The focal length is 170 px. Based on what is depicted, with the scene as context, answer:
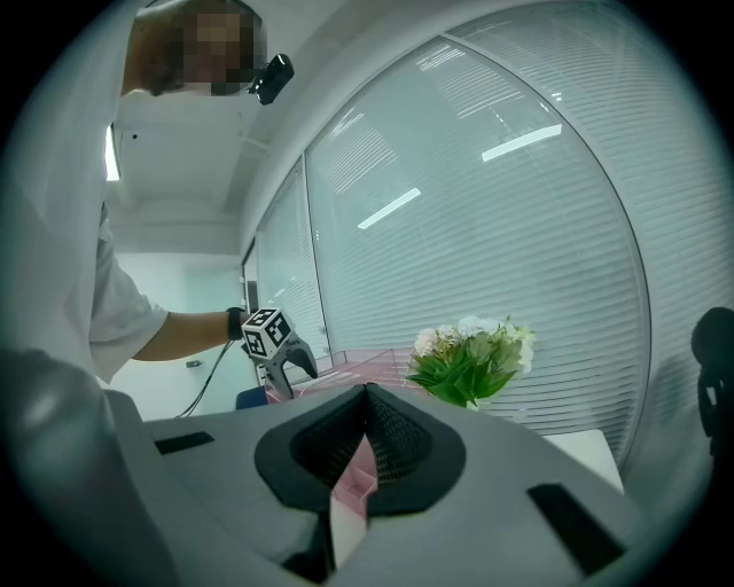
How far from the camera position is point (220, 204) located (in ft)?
7.074

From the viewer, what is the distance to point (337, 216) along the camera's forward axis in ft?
2.501

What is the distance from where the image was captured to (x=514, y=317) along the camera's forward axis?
0.344m

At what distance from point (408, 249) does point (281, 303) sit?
104.4 centimetres

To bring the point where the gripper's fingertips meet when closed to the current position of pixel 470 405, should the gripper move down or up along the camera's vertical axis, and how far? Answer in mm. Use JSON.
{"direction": "down", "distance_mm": 138}

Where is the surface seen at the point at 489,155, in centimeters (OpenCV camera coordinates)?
(34.2, -38.8, 34.7)

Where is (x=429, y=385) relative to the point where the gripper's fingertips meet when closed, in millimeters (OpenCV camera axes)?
(123, 118, 181)

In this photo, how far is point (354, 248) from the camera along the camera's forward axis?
0.690m

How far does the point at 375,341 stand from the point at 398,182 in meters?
0.581

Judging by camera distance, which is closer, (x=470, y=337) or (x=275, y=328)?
(x=470, y=337)

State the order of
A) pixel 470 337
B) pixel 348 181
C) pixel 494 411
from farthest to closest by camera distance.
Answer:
1. pixel 348 181
2. pixel 494 411
3. pixel 470 337

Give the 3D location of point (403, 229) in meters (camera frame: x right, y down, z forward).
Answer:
(0.119, -0.210, 0.545)

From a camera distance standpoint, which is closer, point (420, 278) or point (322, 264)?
point (420, 278)

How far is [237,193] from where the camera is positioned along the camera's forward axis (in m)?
2.209

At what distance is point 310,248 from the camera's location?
901mm

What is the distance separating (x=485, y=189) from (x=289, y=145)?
67.73 inches

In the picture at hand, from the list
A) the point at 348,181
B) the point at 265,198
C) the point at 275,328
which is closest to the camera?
the point at 275,328

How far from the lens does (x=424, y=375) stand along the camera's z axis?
31.6cm

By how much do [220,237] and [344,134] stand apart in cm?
263.5

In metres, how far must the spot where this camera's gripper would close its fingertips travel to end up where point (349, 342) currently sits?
0.636

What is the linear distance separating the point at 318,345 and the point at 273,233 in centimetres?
109.5

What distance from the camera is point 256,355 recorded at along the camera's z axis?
11.85 inches

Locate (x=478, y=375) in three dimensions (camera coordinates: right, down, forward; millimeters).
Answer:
(196, 144, 256)

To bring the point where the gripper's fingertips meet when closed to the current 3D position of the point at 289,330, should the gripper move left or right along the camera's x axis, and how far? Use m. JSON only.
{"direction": "left", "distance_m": 0.154}

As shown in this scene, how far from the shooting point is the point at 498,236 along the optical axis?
14.36 inches

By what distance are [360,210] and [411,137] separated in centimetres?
34.6

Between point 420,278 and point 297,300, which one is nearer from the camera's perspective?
point 420,278
